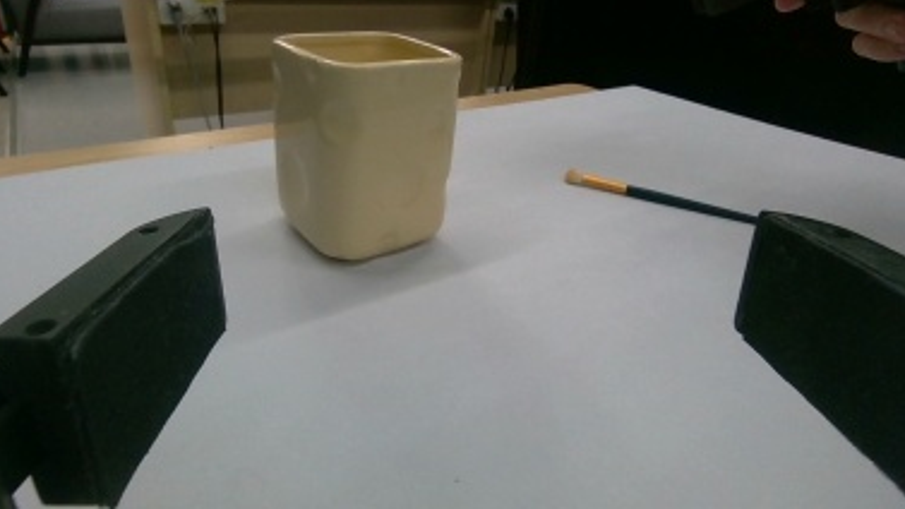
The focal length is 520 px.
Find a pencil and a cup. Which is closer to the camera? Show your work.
Pencil: pixel (584, 178), depth ≈ 41.7 cm
Cup: pixel (366, 82), depth ≈ 24.1 cm
Comparison: 24.1 < 41.7
Closer to the camera: cup
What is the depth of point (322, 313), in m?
0.26
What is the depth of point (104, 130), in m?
2.35
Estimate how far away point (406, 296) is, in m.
0.27
